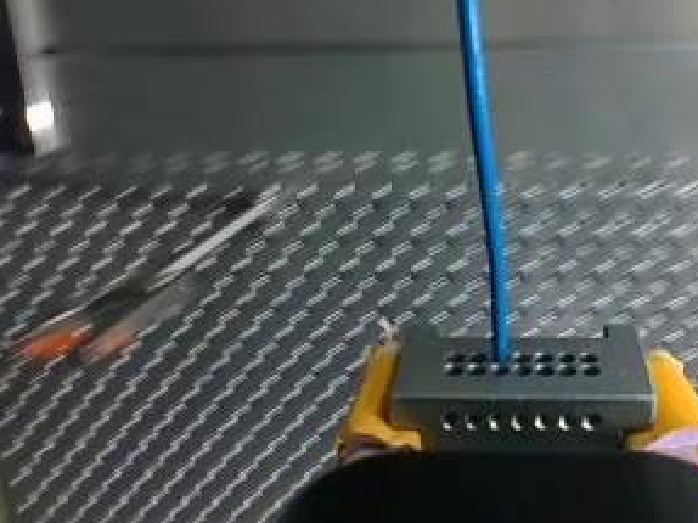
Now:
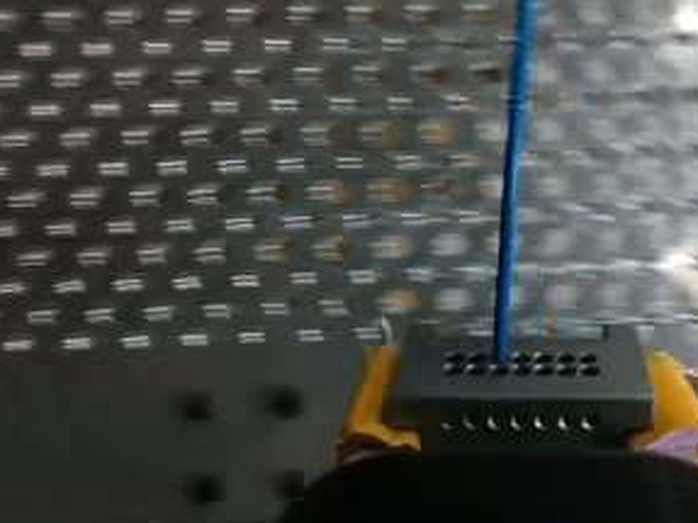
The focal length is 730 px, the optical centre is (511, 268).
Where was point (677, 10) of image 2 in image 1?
out of view
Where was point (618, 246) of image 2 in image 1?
out of view
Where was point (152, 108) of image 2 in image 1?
out of view
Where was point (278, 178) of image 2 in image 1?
out of view
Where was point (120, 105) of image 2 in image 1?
out of view
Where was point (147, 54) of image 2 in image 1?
out of view
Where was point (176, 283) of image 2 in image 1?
out of view
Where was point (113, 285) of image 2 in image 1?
out of view
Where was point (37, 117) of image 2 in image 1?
out of view
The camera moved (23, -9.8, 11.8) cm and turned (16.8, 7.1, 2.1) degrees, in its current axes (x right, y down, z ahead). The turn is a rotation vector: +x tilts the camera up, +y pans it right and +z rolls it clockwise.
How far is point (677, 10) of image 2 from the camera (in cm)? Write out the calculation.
Same point in image 1: out of view, so can't triangulate
Estimated depth ≈ 26.0 cm
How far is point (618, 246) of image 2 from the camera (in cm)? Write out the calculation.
Same point in image 1: out of view, so can't triangulate
Estimated depth ≈ 26.4 cm
